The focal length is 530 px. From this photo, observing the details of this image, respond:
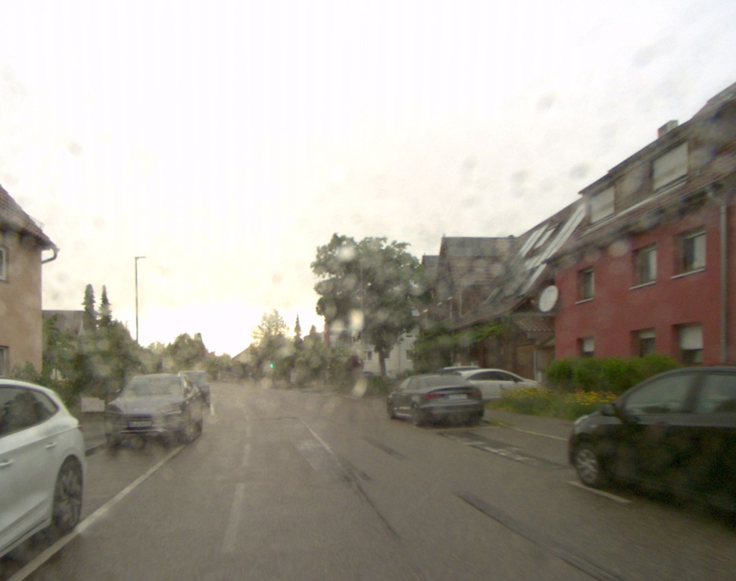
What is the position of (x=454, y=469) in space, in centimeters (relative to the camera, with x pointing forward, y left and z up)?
(888, -139, -303)

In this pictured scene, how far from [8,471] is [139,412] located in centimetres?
738

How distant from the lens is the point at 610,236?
17989 mm

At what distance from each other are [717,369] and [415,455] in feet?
26.6

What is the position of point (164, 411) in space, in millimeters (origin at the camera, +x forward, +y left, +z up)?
(10691, 4464, -2611)

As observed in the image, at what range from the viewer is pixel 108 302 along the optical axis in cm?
6927

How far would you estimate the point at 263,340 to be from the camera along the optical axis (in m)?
74.7

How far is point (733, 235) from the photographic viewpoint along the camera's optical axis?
14.1m

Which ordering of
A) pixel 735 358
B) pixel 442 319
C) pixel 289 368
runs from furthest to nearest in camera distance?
pixel 289 368 → pixel 442 319 → pixel 735 358

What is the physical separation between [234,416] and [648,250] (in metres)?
14.7

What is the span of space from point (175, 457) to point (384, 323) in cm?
2723

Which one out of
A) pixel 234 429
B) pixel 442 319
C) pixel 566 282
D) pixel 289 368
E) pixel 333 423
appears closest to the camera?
pixel 234 429

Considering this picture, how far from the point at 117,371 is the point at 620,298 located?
17.8 meters

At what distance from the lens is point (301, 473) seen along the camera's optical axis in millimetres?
8560

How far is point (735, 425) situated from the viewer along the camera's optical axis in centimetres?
535

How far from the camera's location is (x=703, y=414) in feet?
17.8

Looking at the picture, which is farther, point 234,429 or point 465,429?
point 234,429

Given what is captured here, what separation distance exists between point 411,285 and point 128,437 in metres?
27.8

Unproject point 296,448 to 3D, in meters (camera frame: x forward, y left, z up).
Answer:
(11.50, 1.66, -3.57)

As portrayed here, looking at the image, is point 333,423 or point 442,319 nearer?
point 333,423

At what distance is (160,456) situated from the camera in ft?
33.4

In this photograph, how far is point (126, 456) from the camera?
33.4 ft

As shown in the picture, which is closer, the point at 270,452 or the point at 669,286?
the point at 270,452
